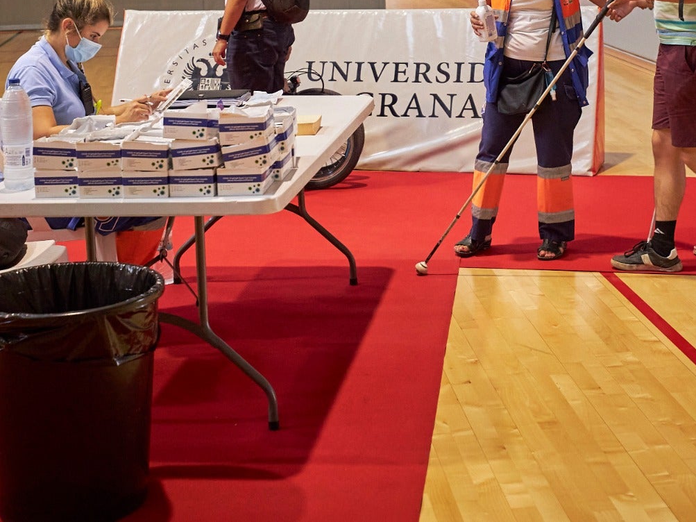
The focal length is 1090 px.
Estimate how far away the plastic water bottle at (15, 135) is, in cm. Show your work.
Edges: (14, 78), (18, 191)
Real size: about 31.3 cm
Size in pixels = sqrt((18 - 14)^2 + (191 - 78)^2) = 113 px
Distance from the camera = focal length * real size / size in pixels = 1090 * 31.3 / 113 = 301.9 cm
